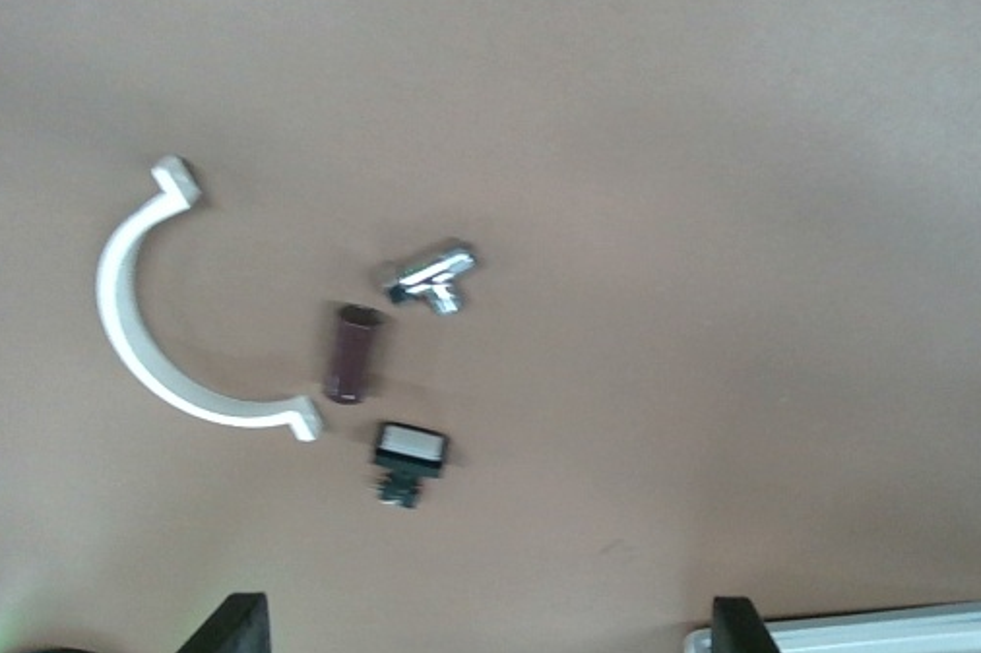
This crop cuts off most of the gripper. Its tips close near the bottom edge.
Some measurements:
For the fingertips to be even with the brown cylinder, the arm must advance 32.6 cm.
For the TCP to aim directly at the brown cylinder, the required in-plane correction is 10.9 cm to the left and 3.5 cm up.
